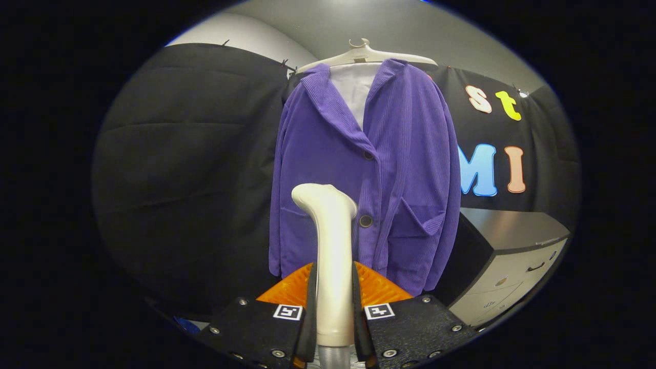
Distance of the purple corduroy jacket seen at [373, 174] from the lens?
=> That's 25.9 cm.
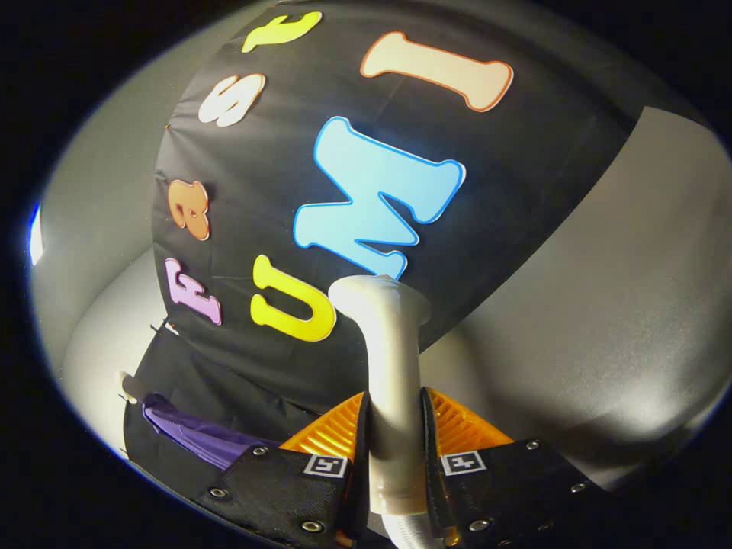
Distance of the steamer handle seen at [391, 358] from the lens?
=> That's 13.2 cm.
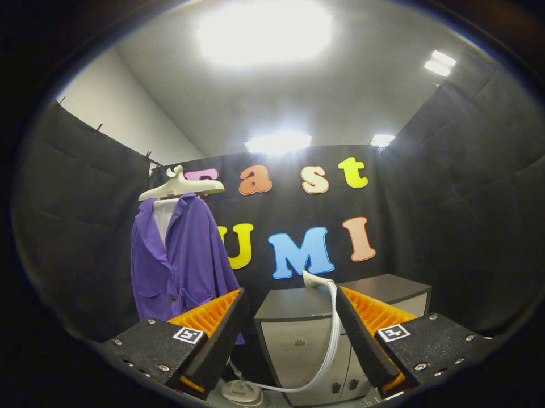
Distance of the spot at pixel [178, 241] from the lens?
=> That's 51.3 cm.
